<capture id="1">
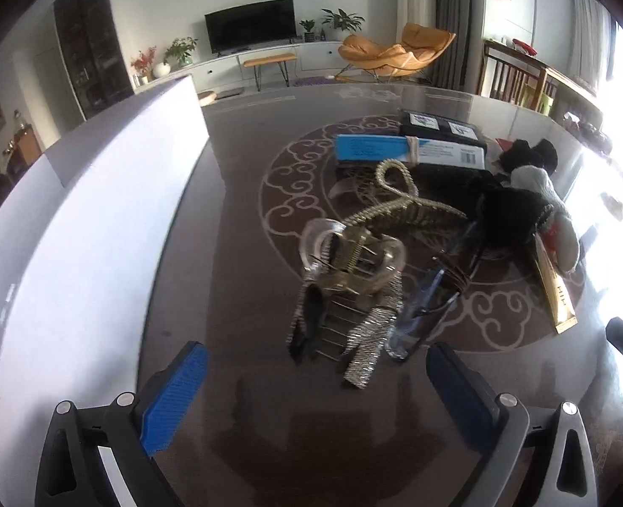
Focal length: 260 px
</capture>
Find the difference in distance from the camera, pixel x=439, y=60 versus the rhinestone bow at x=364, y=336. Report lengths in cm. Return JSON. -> {"answer_cm": 167.9}
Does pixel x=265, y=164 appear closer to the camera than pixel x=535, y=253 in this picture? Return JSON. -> {"answer": false}
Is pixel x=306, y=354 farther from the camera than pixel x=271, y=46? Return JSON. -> {"answer": false}
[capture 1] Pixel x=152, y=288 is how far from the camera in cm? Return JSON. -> {"answer_cm": 17.9}
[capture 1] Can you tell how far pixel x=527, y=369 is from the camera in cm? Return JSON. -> {"answer_cm": 11.6}
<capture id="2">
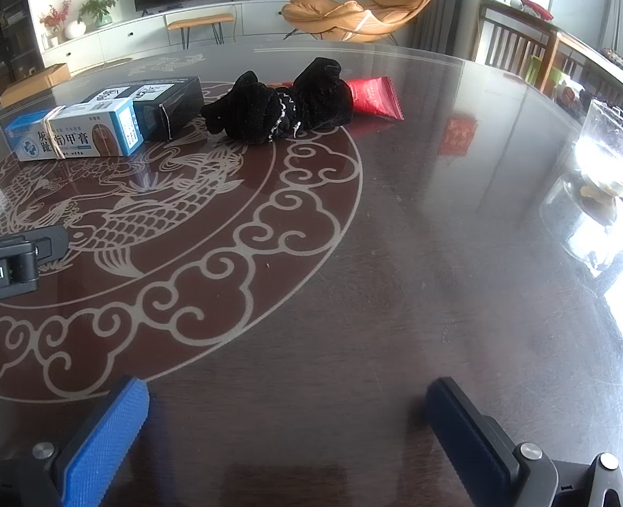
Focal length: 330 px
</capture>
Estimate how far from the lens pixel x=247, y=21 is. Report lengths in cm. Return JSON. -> {"answer_cm": 209.9}
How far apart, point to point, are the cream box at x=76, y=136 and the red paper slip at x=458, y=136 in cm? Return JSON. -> {"answer_cm": 30.8}
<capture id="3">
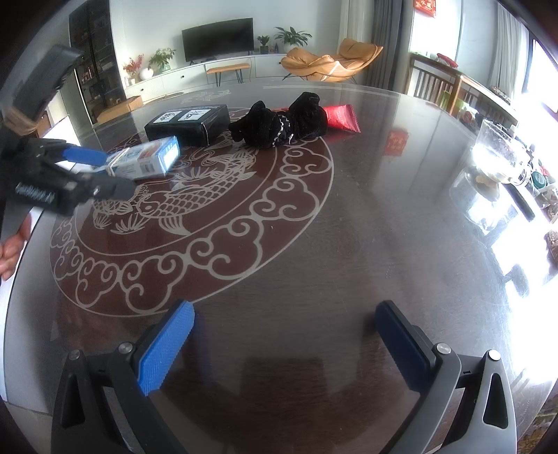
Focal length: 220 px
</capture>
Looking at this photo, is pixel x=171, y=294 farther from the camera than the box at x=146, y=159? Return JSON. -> {"answer": false}
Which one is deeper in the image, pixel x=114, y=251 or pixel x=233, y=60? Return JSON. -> {"answer": "pixel x=233, y=60"}
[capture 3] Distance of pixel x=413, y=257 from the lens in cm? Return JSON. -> {"answer_cm": 13.0}
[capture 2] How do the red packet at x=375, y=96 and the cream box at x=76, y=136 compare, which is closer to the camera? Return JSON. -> {"answer": "cream box"}
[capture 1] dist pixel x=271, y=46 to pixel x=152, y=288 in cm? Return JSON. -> {"answer_cm": 278.2}
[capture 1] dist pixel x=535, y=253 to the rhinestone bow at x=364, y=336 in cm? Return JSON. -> {"answer_cm": 17.2}
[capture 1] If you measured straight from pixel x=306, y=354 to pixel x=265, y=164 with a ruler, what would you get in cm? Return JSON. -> {"answer_cm": 20.5}
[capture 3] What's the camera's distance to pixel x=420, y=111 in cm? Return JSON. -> {"answer_cm": 35.2}
